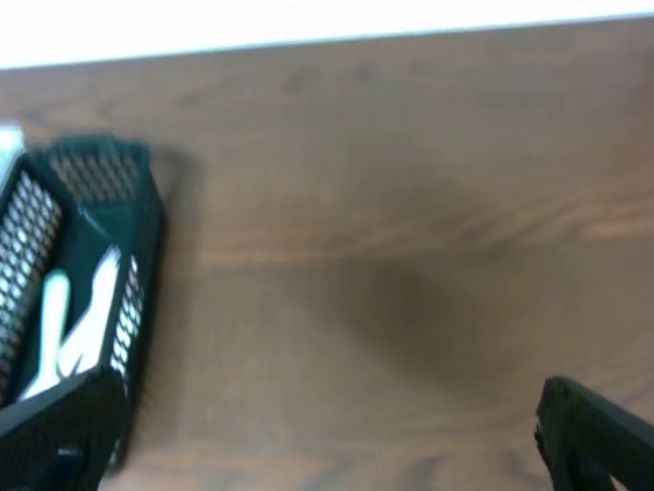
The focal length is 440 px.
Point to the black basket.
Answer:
(130, 205)

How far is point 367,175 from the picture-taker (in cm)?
48.6

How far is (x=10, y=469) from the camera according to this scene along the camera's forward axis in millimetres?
64

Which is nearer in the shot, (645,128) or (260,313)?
(260,313)

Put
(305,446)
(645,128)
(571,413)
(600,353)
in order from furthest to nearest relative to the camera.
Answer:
1. (645,128)
2. (600,353)
3. (305,446)
4. (571,413)

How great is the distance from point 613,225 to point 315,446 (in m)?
0.36

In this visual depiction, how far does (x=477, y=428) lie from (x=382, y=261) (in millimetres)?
167

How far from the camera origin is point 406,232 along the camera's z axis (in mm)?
446

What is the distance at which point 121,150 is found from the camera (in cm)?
40.9

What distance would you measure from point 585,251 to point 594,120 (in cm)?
18.7

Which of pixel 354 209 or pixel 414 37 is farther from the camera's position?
pixel 414 37

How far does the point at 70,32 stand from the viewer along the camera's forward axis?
1.872 feet

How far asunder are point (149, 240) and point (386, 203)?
0.781 feet

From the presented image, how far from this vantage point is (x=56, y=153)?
409 mm

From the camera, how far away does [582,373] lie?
1.214ft

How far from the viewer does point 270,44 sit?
1.976ft

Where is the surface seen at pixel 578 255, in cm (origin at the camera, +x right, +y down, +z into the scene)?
(24.4, 1.0, 42.6)

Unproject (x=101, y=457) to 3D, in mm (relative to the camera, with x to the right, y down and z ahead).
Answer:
(-45, 43, 88)
